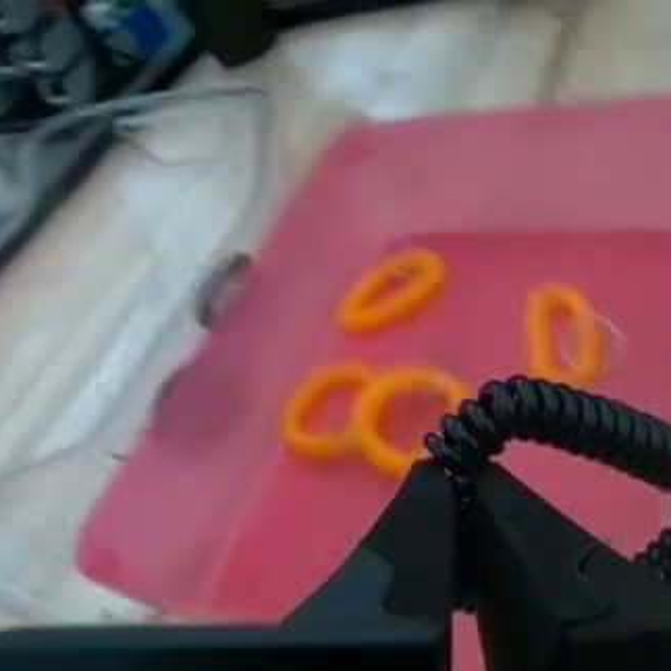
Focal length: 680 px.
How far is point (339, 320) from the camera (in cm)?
35.5
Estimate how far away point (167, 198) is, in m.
0.522
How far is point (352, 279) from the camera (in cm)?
37.5
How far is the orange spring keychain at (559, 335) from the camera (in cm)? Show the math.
Physical span ≈ 3.4 cm
Edge pixels: (526, 335), (603, 335)
Apparent span = 603 - 526 = 77 px
Distance from the camera = focal length · physical span / apparent span = 680 · 3.4 / 77 = 30.0 cm
